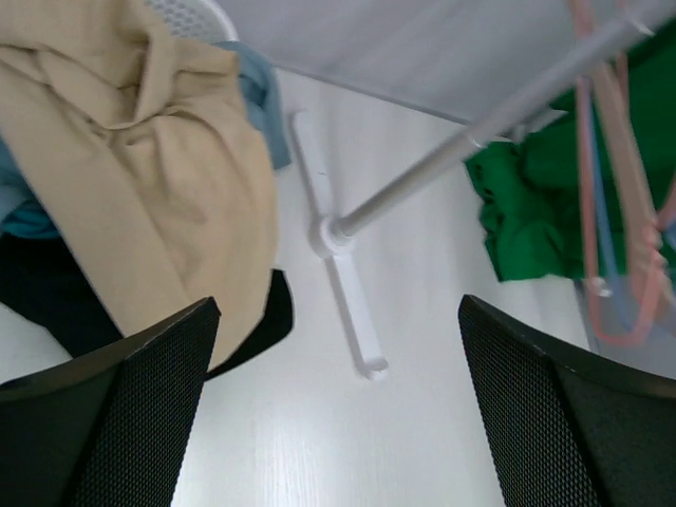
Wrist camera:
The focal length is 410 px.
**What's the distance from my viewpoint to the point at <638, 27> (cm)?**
Roughly 24.8 cm from the viewpoint.

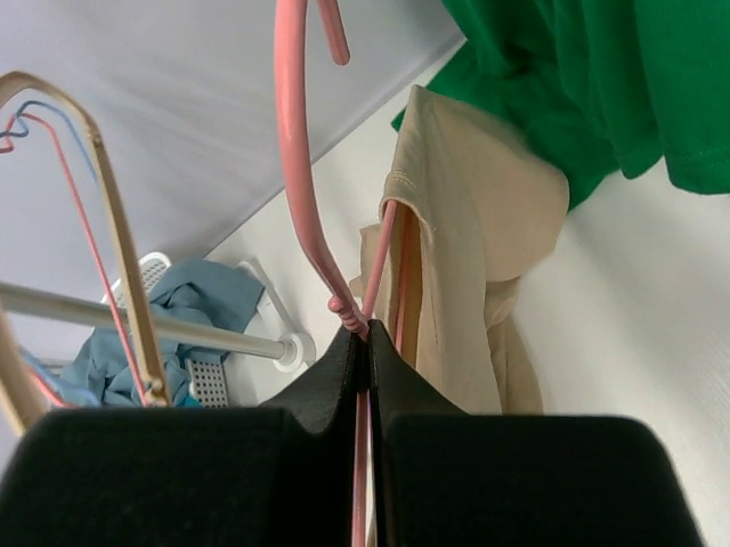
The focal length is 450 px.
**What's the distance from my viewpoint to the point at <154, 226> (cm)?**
Roughly 71.6 cm from the viewpoint.

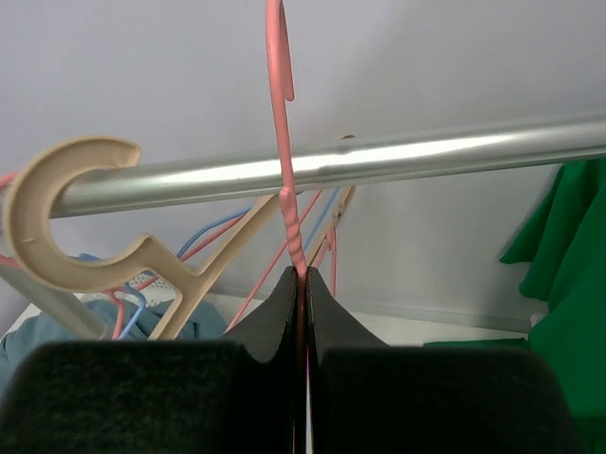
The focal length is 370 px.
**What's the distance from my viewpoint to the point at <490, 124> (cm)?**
Roughly 14.5 cm from the viewpoint.

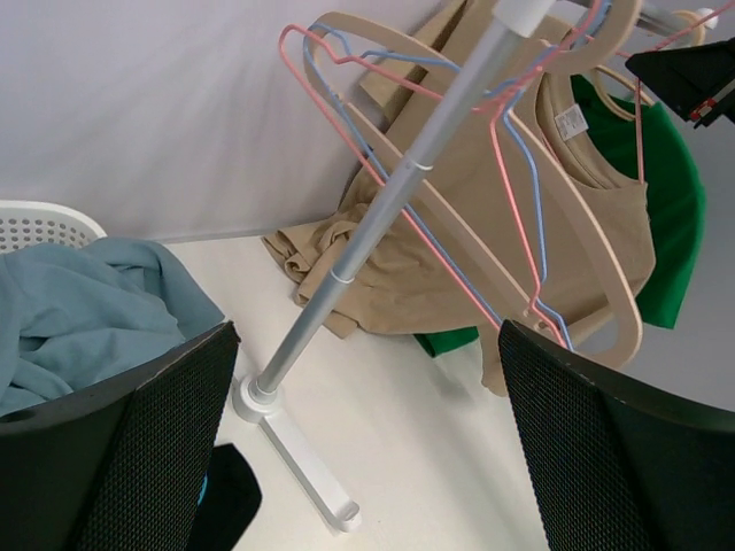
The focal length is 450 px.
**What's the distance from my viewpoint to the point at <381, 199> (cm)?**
Roughly 34.6 cm from the viewpoint.

